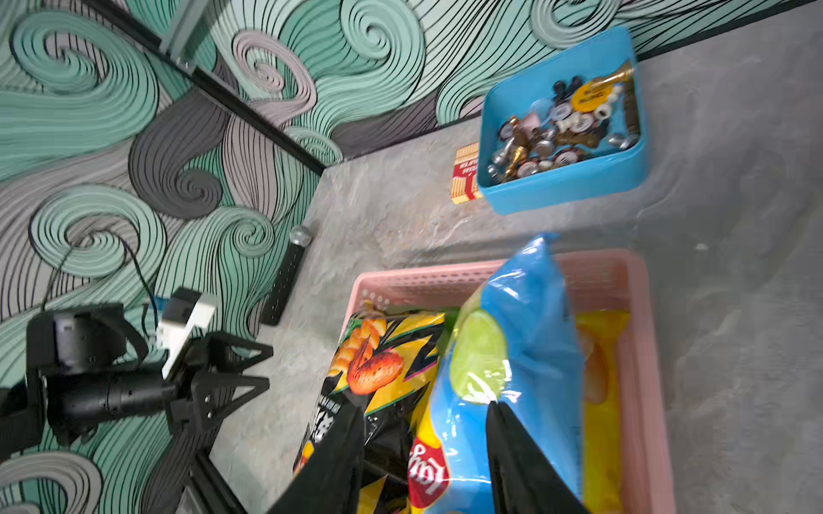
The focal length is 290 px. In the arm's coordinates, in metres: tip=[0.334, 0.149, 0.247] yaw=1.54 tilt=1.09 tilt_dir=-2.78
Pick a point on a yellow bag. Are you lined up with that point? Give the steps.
Yellow bag: pixel (600, 399)
Going straight down, the gripper lands at: (573, 422)
Error right in the picture ~ 0.033 m
Error up in the picture ~ 0.014 m
Picture right, in the arm's axes = (cos(yaw), sin(yaw)) = (cos(1.54), sin(1.54)) = (0.031, 1.000)
Picture up, in the arm's axes = (-sin(yaw), cos(yaw)) = (-1.000, 0.031)
Move = error right * picture right + error up * picture up = 0.033 * (0.031, 1.000) + 0.014 * (-1.000, 0.031) = (-0.013, 0.033) m
Target = tip + move = (0.334, 0.149) + (-0.013, 0.033) = (0.321, 0.182) m
Distance to move = sqrt((-0.013)**2 + 0.033**2) = 0.035 m
Lined up (within 0.02 m)? 0.035 >= 0.02, so no
